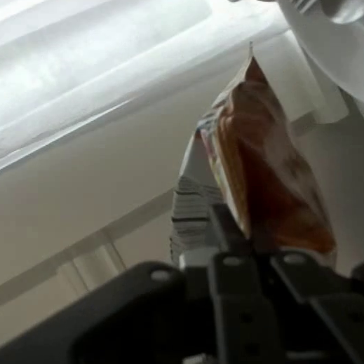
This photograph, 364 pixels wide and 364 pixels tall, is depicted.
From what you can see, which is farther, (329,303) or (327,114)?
(327,114)

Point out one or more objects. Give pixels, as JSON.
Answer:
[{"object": "orange packet", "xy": [283, 170]}]

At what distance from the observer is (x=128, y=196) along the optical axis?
29.81 inches

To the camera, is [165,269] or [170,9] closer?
[165,269]

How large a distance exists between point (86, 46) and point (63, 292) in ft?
1.232

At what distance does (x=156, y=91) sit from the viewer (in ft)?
2.416

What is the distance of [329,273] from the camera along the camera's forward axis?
0.416ft

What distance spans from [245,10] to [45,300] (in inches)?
21.08

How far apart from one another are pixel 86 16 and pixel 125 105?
0.140 metres

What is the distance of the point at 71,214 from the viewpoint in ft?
2.465

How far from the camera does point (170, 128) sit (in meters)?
0.750

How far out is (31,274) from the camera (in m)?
0.771

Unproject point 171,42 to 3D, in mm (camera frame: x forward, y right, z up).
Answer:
(764, -17, 208)

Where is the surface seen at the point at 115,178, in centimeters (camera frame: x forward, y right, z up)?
(75.0, -9.9, 0.5)

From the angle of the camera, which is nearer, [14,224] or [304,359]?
[304,359]

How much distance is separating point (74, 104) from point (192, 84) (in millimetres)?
174

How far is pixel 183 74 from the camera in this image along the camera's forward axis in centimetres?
74.0

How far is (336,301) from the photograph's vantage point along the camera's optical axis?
0.347 ft
